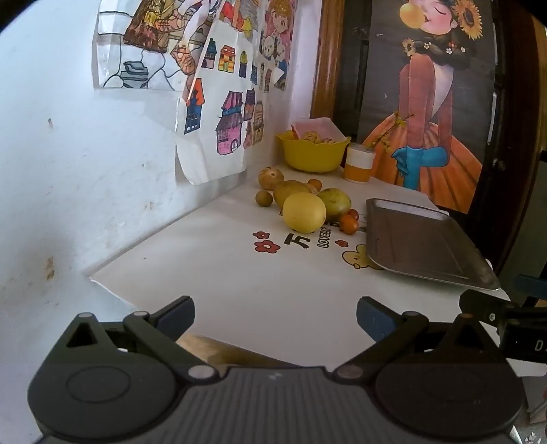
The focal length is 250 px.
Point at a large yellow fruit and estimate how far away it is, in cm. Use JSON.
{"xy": [304, 211], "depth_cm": 32.9}
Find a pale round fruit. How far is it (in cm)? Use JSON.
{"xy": [291, 185], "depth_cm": 39.3}
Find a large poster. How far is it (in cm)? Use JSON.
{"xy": [426, 114], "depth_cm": 81.0}
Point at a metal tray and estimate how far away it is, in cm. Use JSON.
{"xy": [409, 239], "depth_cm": 37.7}
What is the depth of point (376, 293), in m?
0.245
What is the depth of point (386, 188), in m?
0.678
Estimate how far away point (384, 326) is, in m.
0.102
